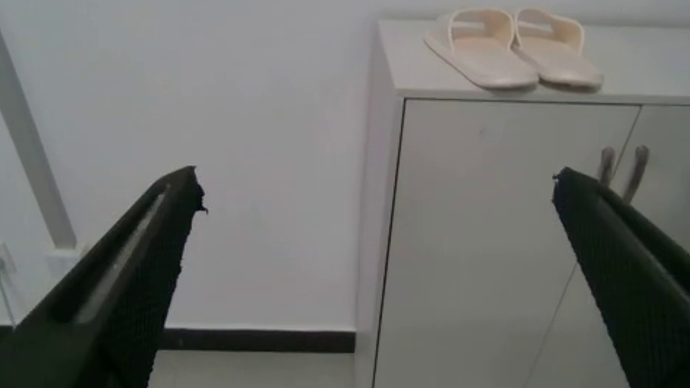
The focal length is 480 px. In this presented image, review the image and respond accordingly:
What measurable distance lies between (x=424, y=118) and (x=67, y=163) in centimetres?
57.9

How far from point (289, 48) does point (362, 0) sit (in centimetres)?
11.6

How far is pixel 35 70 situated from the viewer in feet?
2.121

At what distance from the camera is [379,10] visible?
630 mm

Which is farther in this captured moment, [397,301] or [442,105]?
[397,301]

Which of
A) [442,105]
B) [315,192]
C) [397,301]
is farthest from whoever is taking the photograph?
[315,192]

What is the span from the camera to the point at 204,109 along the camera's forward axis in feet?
2.253

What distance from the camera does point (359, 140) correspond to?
28.24 inches

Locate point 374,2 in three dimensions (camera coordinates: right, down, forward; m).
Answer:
(0.038, -0.252, 0.625)

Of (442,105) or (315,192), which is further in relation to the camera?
(315,192)

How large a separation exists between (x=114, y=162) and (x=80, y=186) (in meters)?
0.077

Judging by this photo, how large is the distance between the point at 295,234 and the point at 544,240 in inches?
16.47

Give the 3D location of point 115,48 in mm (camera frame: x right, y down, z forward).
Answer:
(-311, -197, 636)

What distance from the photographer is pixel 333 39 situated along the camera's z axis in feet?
2.118

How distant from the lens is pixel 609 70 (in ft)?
1.619

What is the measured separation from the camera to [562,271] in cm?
55.5

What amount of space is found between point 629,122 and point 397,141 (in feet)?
0.741

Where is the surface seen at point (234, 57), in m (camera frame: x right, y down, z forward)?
(-0.153, -0.188, 0.651)

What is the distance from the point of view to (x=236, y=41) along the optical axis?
25.19 inches

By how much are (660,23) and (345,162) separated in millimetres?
490

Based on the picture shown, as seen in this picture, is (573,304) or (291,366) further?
(291,366)

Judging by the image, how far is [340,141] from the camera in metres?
0.718

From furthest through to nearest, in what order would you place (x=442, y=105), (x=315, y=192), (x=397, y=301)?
(x=315, y=192) > (x=397, y=301) > (x=442, y=105)
